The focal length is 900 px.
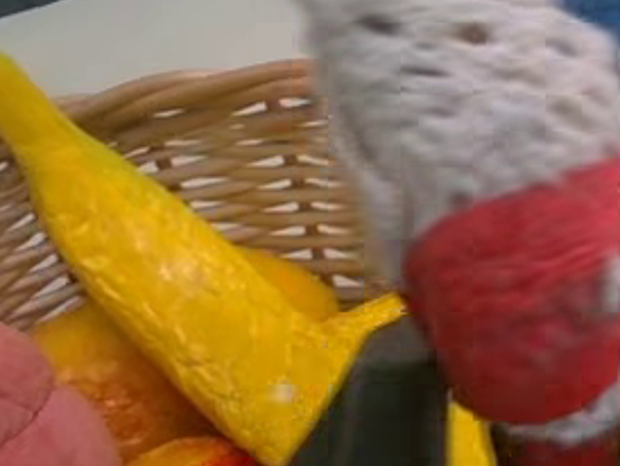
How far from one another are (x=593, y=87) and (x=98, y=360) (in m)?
0.18

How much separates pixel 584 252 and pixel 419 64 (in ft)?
0.06

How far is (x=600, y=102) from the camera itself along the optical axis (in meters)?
0.07

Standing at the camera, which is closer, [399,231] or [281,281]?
[399,231]

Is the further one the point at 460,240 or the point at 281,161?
the point at 281,161

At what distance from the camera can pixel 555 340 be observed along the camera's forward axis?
2.60 inches

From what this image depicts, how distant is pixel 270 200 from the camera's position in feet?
0.91

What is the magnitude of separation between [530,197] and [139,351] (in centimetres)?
16.8

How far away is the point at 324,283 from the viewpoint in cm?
27.4

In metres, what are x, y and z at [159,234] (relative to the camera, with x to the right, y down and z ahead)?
(-0.033, 0.000, 0.209)

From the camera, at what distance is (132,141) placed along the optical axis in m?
0.27

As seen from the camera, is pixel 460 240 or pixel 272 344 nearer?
pixel 460 240

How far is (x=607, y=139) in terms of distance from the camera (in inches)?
2.52

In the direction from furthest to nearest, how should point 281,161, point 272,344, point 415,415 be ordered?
point 281,161, point 272,344, point 415,415

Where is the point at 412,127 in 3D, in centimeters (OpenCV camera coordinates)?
(0.8, -0.8, 6.8)

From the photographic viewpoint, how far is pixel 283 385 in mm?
193

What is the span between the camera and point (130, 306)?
204mm

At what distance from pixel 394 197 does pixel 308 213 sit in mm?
209

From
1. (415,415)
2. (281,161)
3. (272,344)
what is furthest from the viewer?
(281,161)

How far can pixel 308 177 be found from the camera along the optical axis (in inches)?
10.88

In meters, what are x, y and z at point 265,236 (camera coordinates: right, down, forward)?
(-0.013, 0.001, 0.280)
